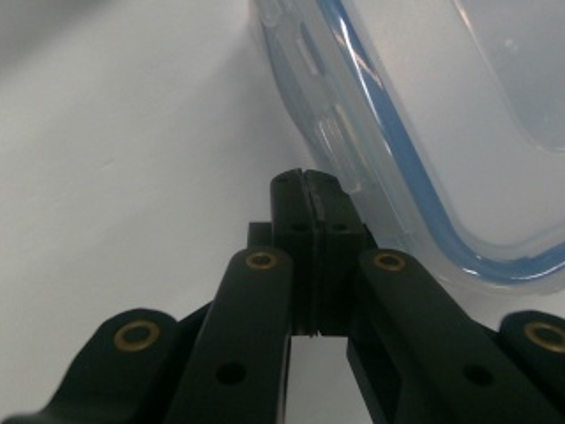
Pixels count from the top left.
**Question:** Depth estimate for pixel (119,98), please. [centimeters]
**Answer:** about 13.6 cm

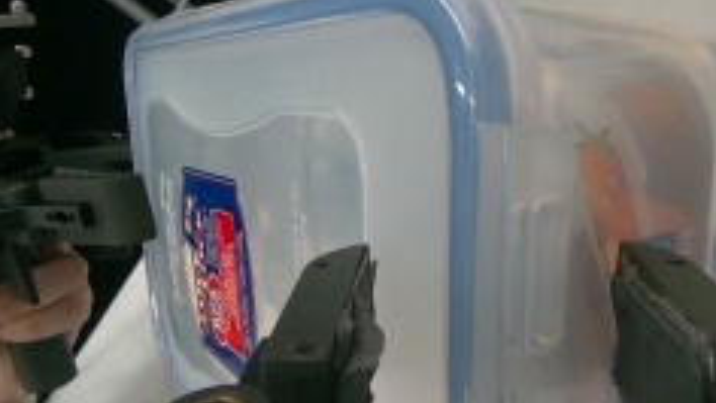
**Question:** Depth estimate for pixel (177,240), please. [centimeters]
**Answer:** about 25.1 cm

